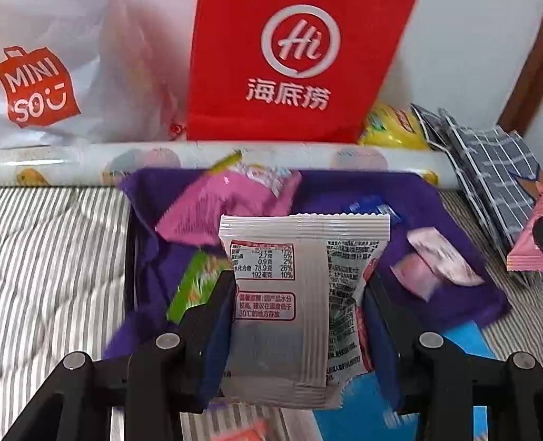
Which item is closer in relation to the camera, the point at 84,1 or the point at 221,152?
the point at 84,1

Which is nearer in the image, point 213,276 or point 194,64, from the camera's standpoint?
point 213,276

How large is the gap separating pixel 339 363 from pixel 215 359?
0.043 metres

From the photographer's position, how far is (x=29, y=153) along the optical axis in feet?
0.883

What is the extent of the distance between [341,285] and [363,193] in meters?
0.275

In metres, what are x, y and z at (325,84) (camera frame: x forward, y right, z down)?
(0.344, 0.061, -0.155)

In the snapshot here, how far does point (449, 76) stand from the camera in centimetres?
50.1

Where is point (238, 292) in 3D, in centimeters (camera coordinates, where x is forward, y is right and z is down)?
(10.6, -1.1, 2.4)

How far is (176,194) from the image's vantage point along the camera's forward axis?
0.297 metres

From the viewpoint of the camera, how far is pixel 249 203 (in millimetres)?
259

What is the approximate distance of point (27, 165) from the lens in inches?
10.43

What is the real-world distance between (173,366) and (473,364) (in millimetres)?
75

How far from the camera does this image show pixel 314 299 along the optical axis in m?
0.105

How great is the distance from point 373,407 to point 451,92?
0.594 m

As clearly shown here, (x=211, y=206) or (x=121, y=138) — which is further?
(x=121, y=138)

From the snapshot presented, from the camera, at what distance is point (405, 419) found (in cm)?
15.2

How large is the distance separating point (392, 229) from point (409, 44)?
329 millimetres

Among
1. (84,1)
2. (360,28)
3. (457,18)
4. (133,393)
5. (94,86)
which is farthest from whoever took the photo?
(457,18)

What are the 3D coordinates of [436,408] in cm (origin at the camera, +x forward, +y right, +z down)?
(5.1, 3.2, 3.9)

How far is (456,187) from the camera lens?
0.431m

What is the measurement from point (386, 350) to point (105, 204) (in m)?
0.305

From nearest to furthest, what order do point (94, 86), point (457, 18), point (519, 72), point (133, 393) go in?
point (133, 393) → point (94, 86) → point (457, 18) → point (519, 72)

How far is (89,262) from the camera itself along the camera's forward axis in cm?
25.3
